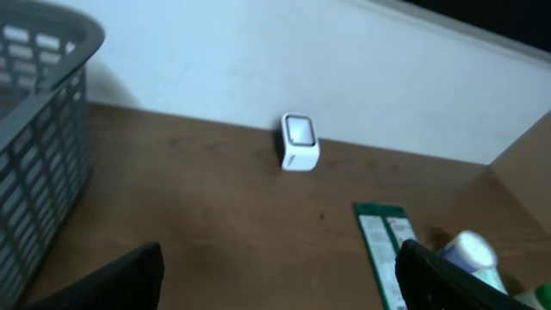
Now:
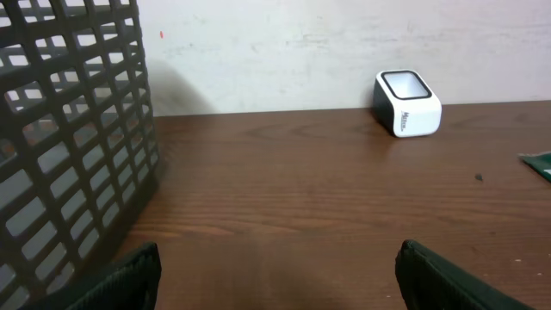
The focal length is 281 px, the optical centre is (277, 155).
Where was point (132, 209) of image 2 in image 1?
[62, 221]
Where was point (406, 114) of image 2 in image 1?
[294, 155]
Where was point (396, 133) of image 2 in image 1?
[283, 167]
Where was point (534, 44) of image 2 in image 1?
[394, 114]
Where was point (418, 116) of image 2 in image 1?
[301, 159]
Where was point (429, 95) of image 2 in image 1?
[313, 143]
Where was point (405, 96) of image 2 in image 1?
[297, 141]
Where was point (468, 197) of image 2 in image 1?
[309, 230]
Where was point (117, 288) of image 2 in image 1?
on the gripper
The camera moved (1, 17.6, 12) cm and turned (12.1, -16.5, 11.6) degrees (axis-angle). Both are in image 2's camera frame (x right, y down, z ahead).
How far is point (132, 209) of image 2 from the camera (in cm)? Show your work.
In image 1: (62, 221)
Lens distortion: small
Corrected for the turn = (62, 221) rotated by (-12.1, 16.5, -11.6) degrees = (179, 305)
Parallax in y = 305 - 209 = 96 px
Pixels from centre = 305 - 155 = 150 px
Depth = (focal length · move down - pixels from centre · move ahead) / parallax = (281 · 17.6 - 150 · 12) / 96 = (4945.6 - 1800) / 96 = 3145.6 / 96 = 32.8 cm
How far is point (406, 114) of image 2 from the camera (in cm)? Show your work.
In image 1: (294, 155)
Lens distortion: small
Corrected for the turn = (294, 155) rotated by (-12.1, 16.5, -11.6) degrees = (386, 205)
Parallax in y = 205 - 114 = 91 px
Pixels from centre = 205 - 155 = 50 px
Depth = (focal length · move down - pixels from centre · move ahead) / parallax = (281 · 17.6 - 50 · 12) / 91 = (4945.6 - 600) / 91 = 4345.6 / 91 = 47.8 cm
